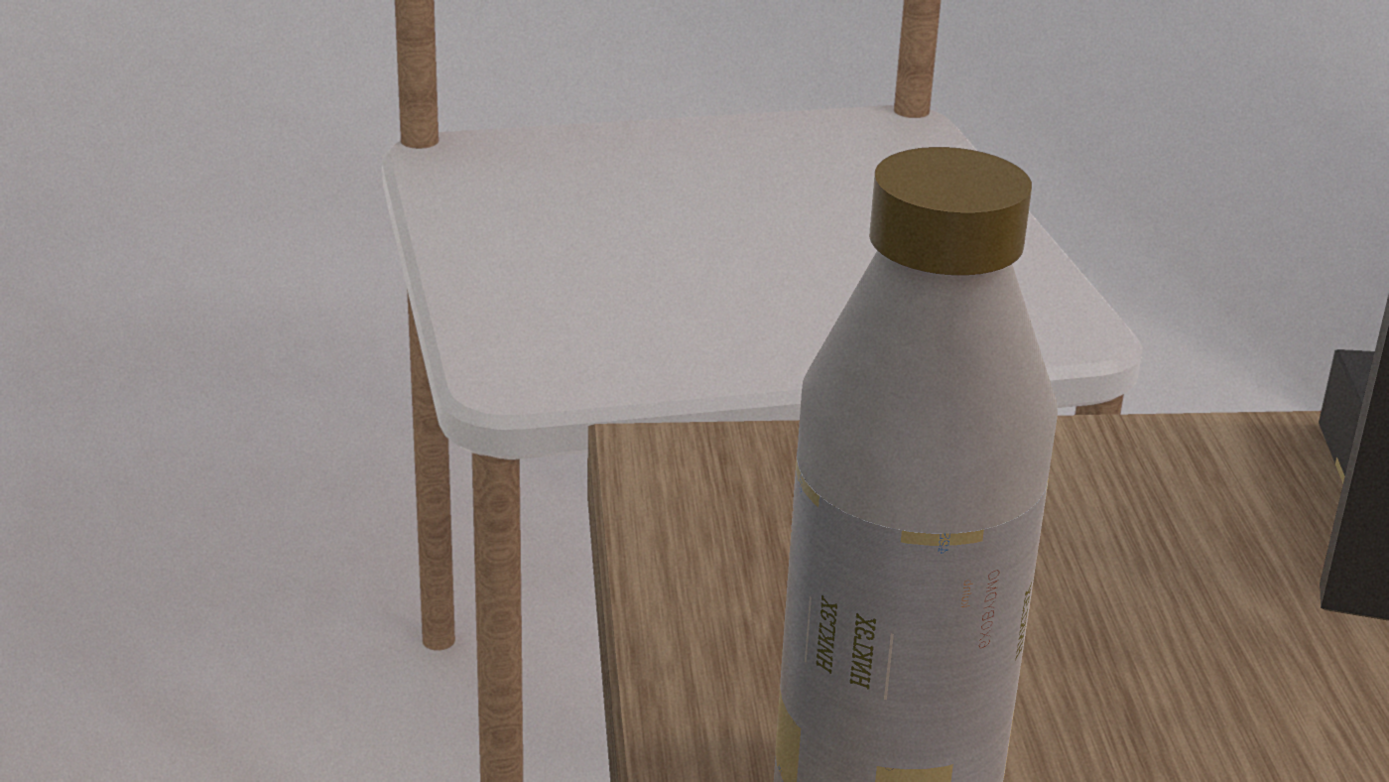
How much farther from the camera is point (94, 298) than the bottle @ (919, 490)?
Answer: About 1.82 m
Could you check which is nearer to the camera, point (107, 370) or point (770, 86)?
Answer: Point (107, 370)
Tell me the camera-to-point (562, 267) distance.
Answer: About 1.30 m
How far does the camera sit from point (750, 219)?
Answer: About 1.38 m
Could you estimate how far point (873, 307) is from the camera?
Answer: About 0.39 m
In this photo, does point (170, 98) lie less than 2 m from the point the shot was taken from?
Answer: No
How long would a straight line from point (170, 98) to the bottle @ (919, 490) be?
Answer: About 2.46 m
